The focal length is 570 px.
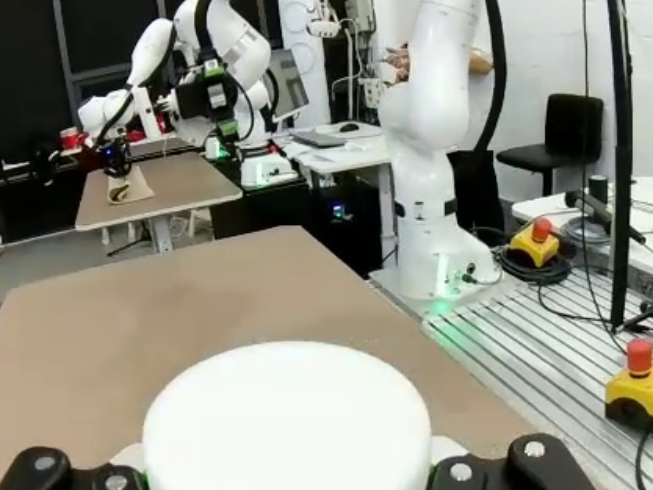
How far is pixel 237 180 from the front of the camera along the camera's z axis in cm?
240.9

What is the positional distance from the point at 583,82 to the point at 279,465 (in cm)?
345.3

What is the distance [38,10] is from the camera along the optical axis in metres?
3.940

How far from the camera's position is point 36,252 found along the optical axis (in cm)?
420.4

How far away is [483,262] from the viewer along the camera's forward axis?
1.064 meters

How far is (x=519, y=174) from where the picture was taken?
3.527m

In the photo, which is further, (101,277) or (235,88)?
(101,277)

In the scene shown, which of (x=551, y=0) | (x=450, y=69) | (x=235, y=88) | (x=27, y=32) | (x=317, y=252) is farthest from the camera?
(x=27, y=32)

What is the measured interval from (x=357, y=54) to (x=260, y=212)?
3.614 meters

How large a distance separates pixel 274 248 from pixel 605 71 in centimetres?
266.3

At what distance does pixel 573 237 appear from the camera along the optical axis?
1133mm

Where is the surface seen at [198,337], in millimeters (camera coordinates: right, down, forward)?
(-169, 122, 729)

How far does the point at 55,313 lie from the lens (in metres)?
0.839

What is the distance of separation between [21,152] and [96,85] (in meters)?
0.850

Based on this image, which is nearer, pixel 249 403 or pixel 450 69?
pixel 249 403

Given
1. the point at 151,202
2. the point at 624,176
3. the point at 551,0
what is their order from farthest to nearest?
1. the point at 551,0
2. the point at 151,202
3. the point at 624,176

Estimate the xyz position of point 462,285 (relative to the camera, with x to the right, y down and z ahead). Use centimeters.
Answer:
(25.4, 7.5, 103.1)

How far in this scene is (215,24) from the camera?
32.63 inches

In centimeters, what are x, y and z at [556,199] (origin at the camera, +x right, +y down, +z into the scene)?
(58.6, -11.5, 135.8)

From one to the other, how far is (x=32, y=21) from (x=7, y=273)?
207.0cm

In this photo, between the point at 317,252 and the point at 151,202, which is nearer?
the point at 317,252

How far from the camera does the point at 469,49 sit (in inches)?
36.31

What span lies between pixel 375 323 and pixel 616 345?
1.411 ft
